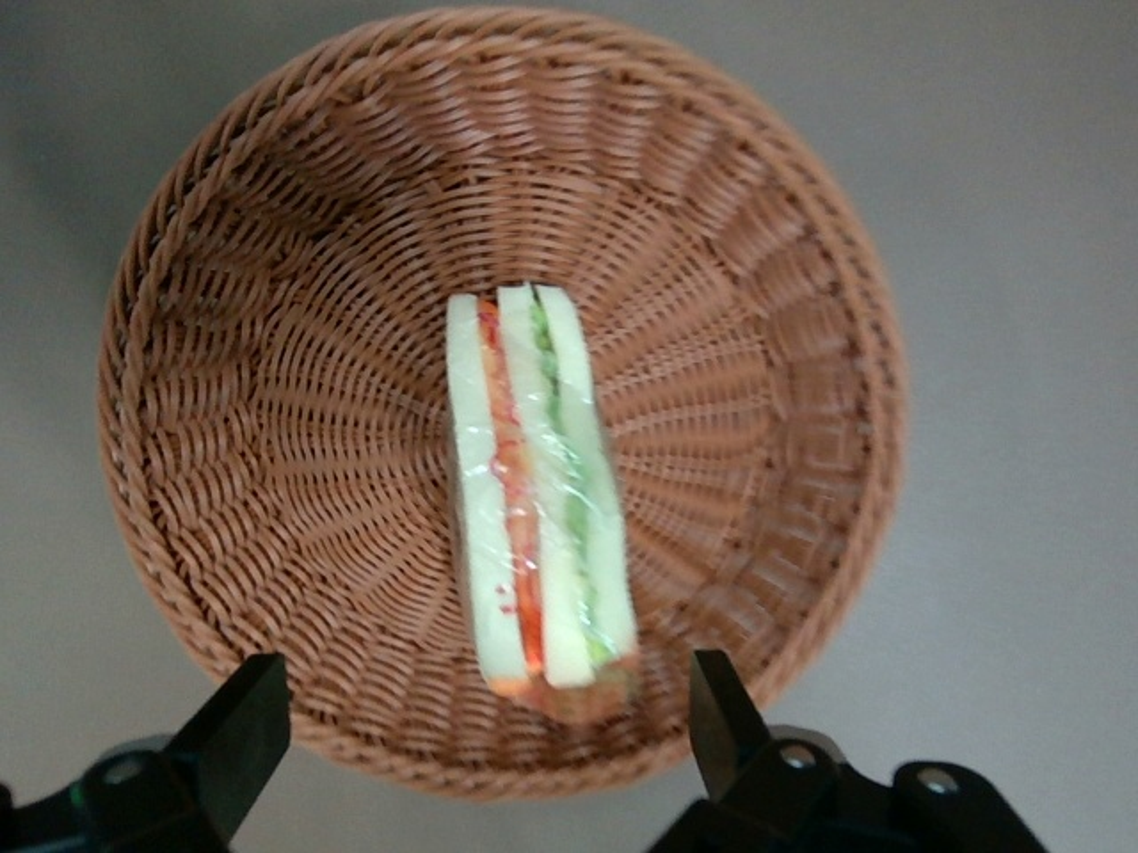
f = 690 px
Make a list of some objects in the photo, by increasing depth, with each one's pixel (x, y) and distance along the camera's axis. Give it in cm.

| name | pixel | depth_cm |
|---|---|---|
| wrapped sandwich | [539, 521] | 20.7 |
| brown wicker basket | [272, 411] | 28.7 |

